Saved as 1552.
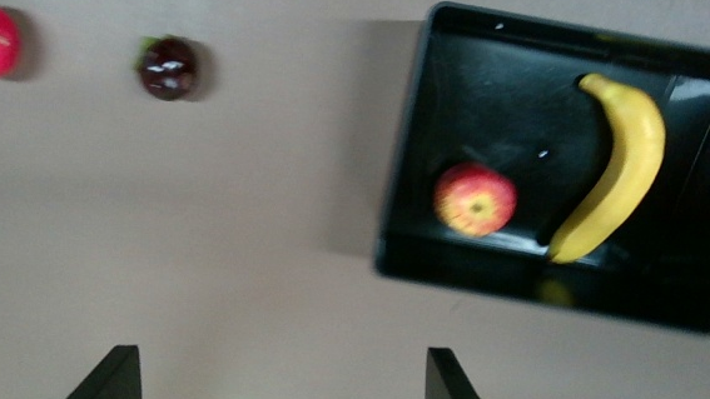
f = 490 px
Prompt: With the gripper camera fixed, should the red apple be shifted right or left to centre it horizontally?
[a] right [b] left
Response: b

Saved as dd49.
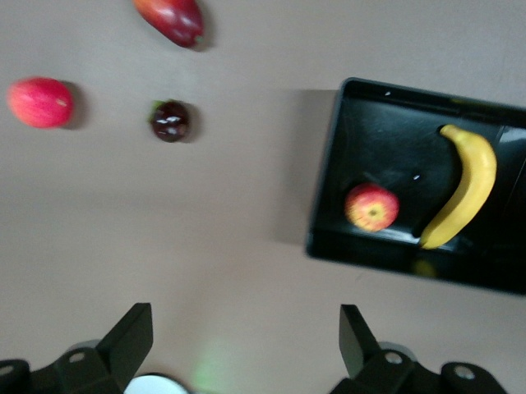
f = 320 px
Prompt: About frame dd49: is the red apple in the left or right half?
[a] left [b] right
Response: b

